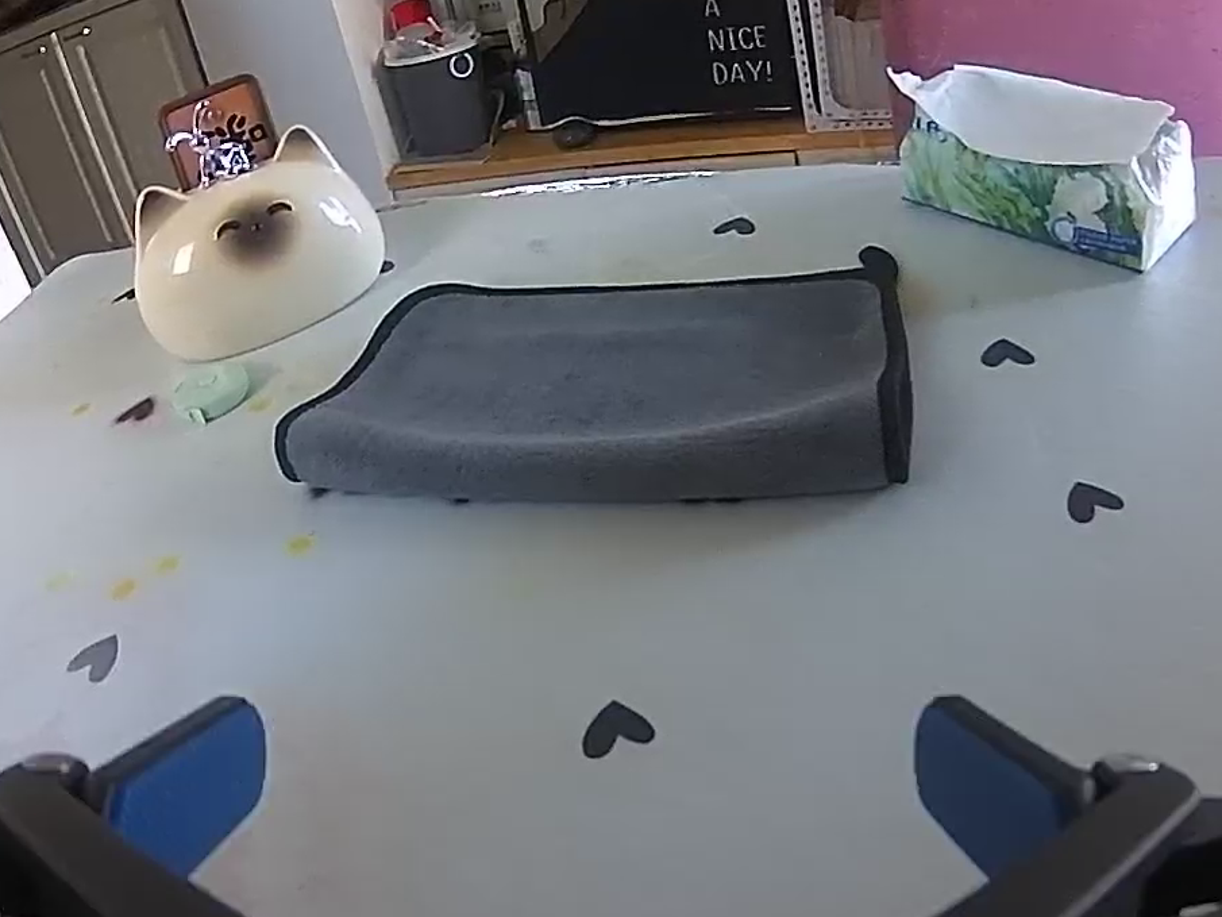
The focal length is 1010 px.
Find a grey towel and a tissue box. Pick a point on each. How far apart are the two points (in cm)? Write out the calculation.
Grey towel: pixel (693, 388), depth ≈ 47.5 cm
Tissue box: pixel (1075, 168), depth ≈ 49.4 cm
Offset in the image plane ≈ 25.2 cm
Depth offset = 49.4 − 47.5 = 1.9 cm
Straight-line distance = √(offset in the image plane² + depth offset²) = √(25.2² + 1.9²) = 25.3 cm
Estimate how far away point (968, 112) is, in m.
0.53
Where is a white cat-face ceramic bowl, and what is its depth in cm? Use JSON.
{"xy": [250, 259], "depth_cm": 59.8}
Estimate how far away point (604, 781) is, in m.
0.32
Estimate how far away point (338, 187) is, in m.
0.64
